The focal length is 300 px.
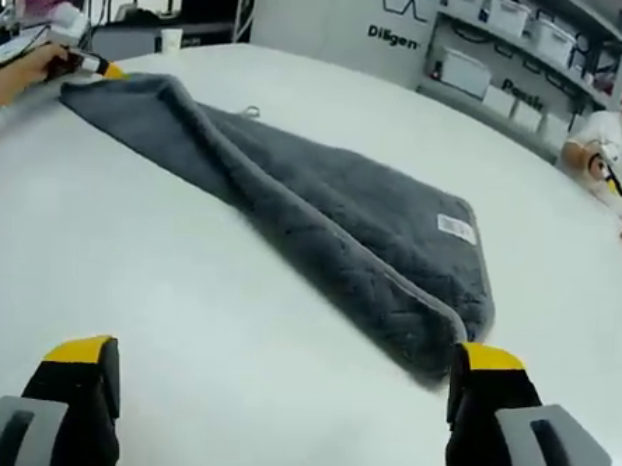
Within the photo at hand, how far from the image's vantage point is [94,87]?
0.398m

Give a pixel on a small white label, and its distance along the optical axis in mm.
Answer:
(454, 228), 309 mm

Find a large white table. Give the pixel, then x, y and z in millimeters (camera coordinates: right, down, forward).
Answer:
(161,322), at (-92, 59, 165)

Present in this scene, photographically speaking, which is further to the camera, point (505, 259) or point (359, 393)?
point (505, 259)

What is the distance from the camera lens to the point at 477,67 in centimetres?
170.0

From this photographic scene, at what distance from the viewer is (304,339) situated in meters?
0.184

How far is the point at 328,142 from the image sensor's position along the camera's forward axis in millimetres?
414

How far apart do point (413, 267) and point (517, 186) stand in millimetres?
457

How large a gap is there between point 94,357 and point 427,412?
187 millimetres

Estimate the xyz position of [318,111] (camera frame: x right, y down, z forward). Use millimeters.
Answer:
(18, -222, 511)

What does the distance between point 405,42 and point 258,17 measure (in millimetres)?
1413

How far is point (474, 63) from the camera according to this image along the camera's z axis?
5.545 ft

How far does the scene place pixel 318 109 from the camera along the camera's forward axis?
0.522 meters

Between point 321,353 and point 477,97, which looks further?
point 477,97

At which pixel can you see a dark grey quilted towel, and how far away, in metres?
(329, 212), 0.255 metres

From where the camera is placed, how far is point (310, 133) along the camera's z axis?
425 millimetres

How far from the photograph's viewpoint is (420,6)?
73.76 inches

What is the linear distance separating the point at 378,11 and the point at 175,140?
2.634 metres

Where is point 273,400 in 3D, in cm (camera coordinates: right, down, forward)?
(-1.8, 9.6, 14.9)

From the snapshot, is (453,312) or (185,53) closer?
(453,312)
